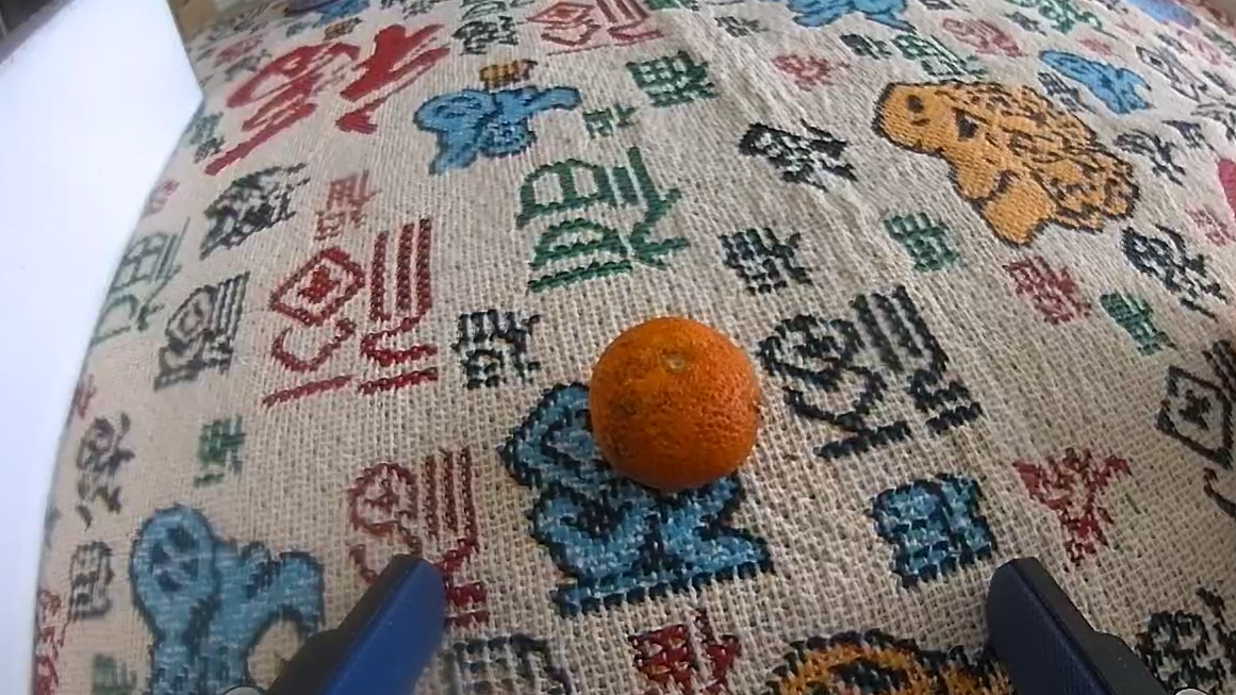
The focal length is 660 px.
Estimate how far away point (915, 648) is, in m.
0.105
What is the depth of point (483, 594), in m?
0.112
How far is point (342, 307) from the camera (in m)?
0.155
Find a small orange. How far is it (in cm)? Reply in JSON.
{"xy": [673, 391], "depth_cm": 11.0}
